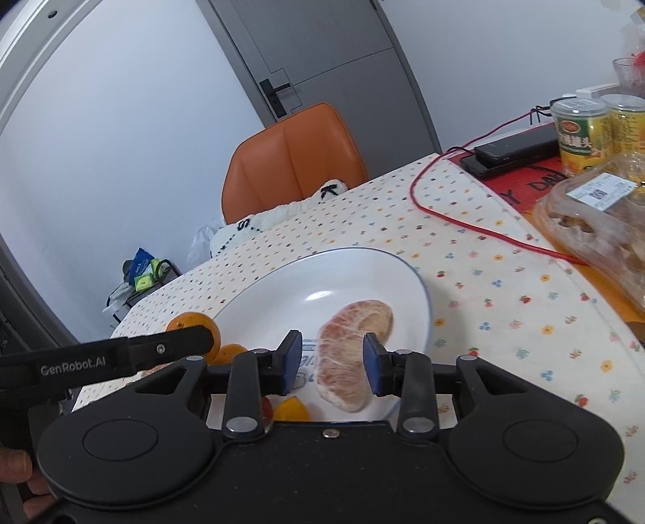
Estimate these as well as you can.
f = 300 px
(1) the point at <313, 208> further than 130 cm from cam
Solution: no
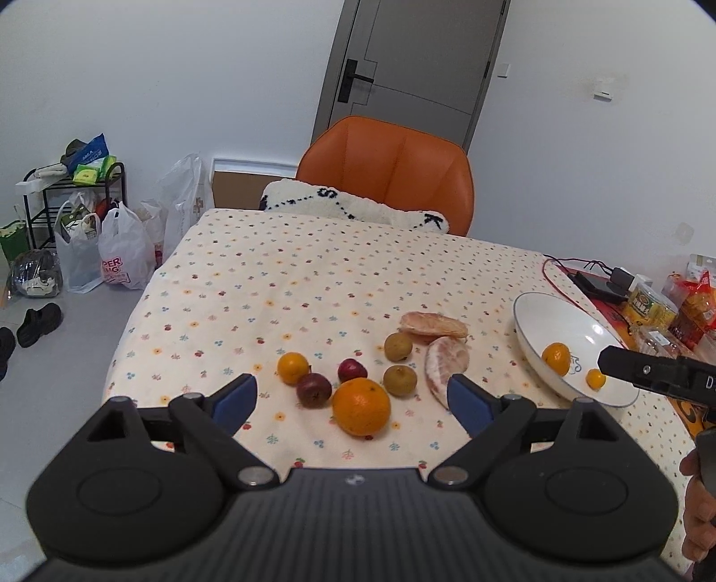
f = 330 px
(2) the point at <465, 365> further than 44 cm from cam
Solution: no
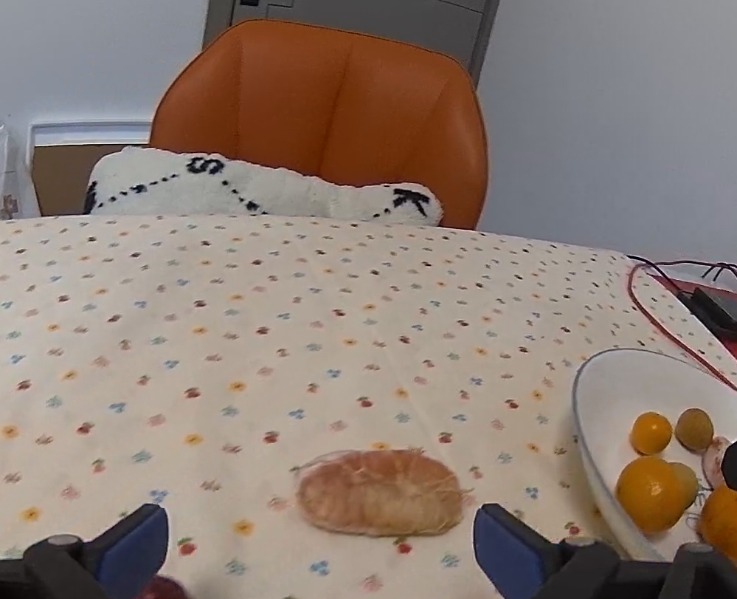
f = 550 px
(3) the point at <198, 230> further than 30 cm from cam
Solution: yes
